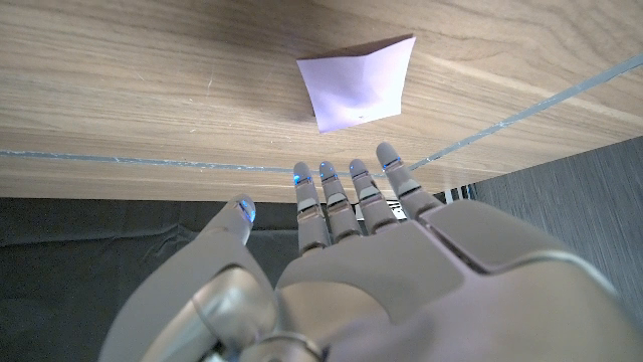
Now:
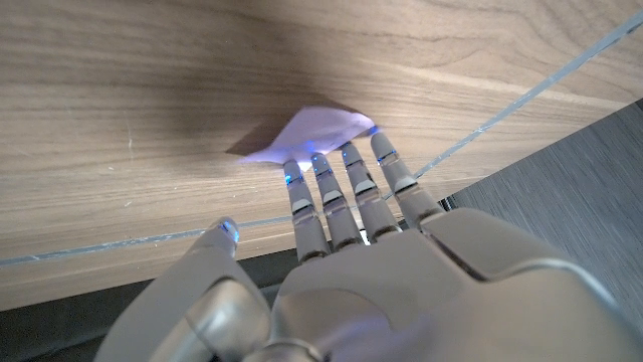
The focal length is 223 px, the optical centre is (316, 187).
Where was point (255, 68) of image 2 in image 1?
[313, 42]
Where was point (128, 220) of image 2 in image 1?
[188, 144]
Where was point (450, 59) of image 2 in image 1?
[476, 56]
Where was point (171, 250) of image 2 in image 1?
[211, 179]
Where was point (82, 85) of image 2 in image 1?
[193, 37]
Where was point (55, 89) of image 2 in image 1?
[176, 37]
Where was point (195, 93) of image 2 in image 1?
[265, 53]
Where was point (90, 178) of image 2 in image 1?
[175, 105]
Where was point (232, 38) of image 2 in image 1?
[302, 18]
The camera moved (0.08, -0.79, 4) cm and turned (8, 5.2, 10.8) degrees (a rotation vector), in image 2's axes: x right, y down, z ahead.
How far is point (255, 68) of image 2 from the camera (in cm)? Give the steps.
Match in image 1: (313, 42)
Lens distortion: small, but non-square pixels can throw off triangulation
Depth by eye ~ 10.4 cm
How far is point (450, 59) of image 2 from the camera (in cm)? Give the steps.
Match in image 1: (476, 56)
Lens distortion: small, but non-square pixels can throw off triangulation
Depth by eye ~ 12.8 cm
